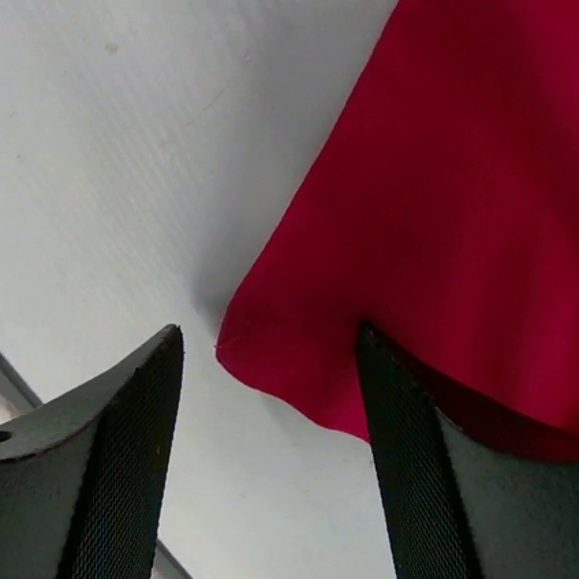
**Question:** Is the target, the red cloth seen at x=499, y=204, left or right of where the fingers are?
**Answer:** right

